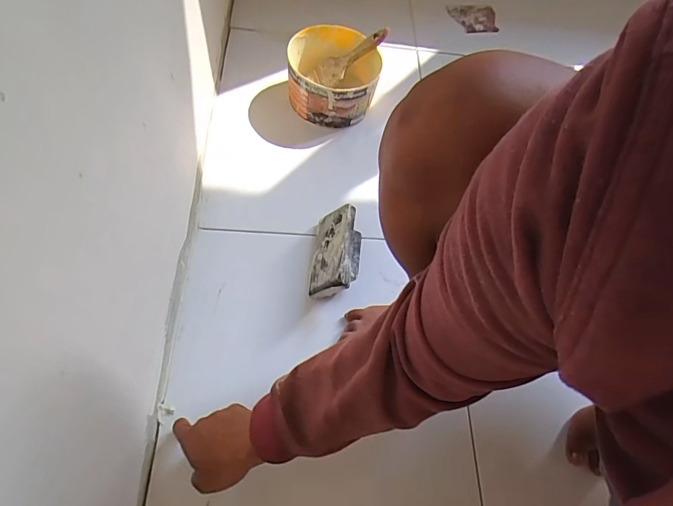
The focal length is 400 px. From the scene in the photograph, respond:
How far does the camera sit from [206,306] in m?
0.585

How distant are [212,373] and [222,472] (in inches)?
6.04

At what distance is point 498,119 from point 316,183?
0.511 meters

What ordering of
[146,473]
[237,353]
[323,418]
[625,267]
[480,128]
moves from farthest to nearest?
[237,353] → [146,473] → [323,418] → [480,128] → [625,267]

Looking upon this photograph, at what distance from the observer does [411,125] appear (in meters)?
0.248

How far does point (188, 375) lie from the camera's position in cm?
54.2

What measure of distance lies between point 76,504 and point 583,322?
515 mm

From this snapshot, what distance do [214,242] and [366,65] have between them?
44.2 cm

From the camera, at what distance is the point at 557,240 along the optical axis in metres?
0.147

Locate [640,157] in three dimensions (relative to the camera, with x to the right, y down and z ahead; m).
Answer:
(0.090, -0.028, 0.120)

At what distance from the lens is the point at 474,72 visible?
241 millimetres

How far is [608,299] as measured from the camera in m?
0.133

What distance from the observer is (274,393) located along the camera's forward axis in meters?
0.385

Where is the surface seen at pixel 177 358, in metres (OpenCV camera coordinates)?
(-0.216, 0.144, 0.549)

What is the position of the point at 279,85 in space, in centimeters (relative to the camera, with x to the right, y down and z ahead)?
(-11.2, -32.5, 78.6)

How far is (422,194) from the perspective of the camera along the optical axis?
0.883 ft

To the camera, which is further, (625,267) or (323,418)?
(323,418)

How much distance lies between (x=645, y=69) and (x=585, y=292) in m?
0.071

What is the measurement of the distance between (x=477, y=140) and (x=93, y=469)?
1.651 ft

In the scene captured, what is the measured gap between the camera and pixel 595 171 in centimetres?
13.0

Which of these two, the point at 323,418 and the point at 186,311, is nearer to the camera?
the point at 323,418

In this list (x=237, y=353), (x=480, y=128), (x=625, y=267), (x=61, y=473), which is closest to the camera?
(x=625, y=267)

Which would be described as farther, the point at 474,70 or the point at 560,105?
the point at 474,70
